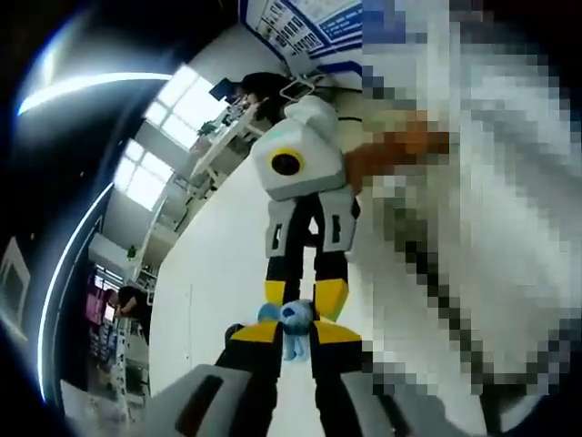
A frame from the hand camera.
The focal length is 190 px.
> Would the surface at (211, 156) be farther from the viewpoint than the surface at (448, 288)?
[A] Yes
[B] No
[A] Yes
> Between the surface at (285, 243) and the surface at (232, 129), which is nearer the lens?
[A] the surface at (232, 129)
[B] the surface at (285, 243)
[B] the surface at (285, 243)
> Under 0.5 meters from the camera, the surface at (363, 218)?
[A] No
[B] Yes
[B] Yes
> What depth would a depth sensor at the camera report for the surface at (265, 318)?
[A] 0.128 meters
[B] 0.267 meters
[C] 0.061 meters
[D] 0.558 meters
[A] 0.128 meters
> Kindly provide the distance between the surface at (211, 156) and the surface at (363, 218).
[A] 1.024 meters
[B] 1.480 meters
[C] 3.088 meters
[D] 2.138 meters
[D] 2.138 meters
